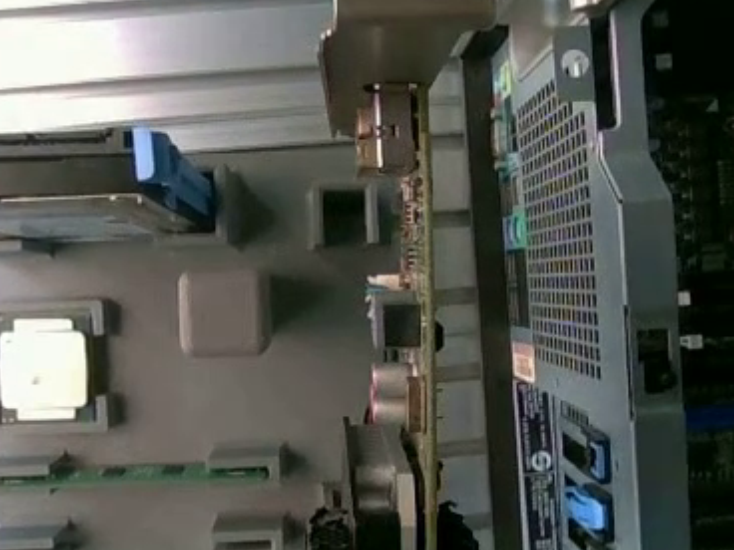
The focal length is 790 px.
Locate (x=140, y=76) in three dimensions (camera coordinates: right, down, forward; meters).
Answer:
(-0.116, -0.101, 0.405)

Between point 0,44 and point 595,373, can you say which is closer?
point 595,373

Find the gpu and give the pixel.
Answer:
[413, 256]

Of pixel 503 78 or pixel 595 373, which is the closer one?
pixel 595 373

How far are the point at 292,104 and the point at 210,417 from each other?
0.544 ft

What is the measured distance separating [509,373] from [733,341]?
0.113m

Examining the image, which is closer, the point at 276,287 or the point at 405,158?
the point at 405,158

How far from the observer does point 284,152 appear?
15.94 inches

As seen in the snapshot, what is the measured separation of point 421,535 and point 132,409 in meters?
0.287

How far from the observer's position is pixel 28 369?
1.232ft

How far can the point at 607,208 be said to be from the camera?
0.832 ft

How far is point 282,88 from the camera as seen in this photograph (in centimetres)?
40.7

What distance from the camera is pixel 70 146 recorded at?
0.816 feet

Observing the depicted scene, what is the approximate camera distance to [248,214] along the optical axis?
1.319ft

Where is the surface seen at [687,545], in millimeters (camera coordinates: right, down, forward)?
(100, 84, 242)

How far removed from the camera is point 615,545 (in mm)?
262

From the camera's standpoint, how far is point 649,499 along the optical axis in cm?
24.1

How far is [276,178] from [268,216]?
20 millimetres
